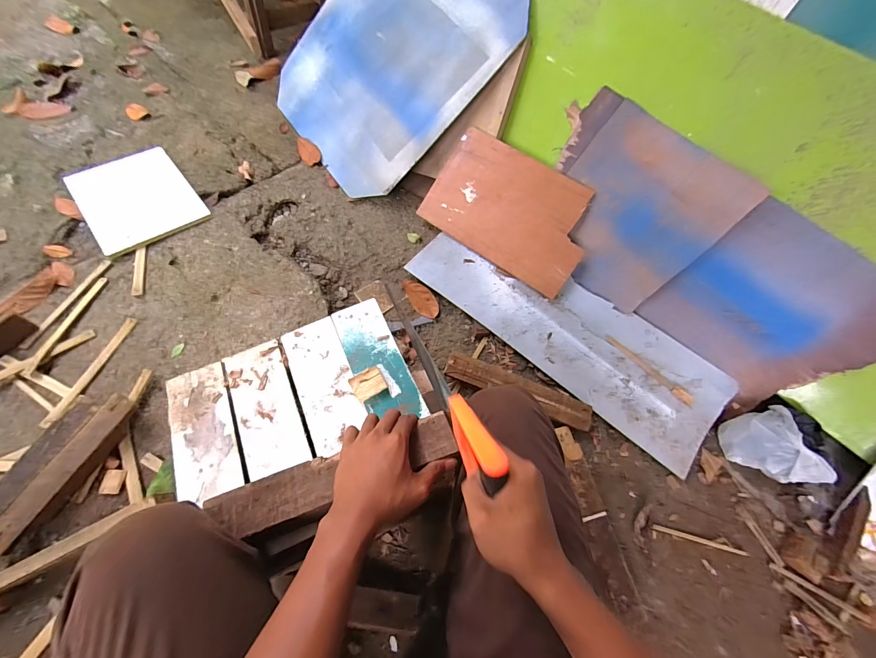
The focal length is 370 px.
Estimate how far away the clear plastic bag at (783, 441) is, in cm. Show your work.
Edge pixels: (718, 428), (836, 480)
Actual size ≈ 29.4 cm
Apparent size = √((836 - 718)² + (480 - 428)²) = 129 px
Depth = focal length × actual size / apparent size = 370 × 29.4 / 129 = 84.3 cm
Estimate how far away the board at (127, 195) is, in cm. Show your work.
Edge pixels: (85, 223), (187, 180)
Actual size ≈ 33.3 cm
Apparent size = √((187 - 85)² + (223 - 180)²) = 111 px
Depth = focal length × actual size / apparent size = 370 × 33.3 / 111 = 111.0 cm
